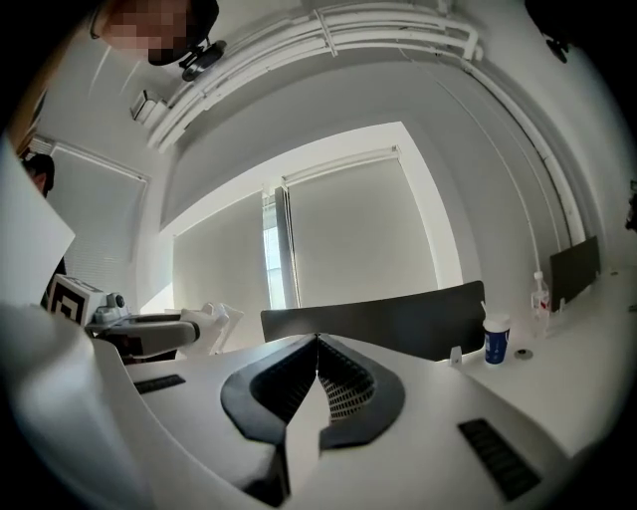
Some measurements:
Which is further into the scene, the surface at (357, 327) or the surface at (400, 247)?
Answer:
surface at (400, 247)
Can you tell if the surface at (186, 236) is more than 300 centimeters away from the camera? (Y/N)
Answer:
N
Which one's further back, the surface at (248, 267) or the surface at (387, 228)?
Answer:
surface at (248, 267)
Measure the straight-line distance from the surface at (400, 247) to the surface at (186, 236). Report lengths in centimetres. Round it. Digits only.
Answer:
171
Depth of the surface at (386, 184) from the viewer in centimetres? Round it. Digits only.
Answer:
72
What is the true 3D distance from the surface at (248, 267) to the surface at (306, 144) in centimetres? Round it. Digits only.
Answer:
76
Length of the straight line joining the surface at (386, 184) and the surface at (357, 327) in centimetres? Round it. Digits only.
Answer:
71
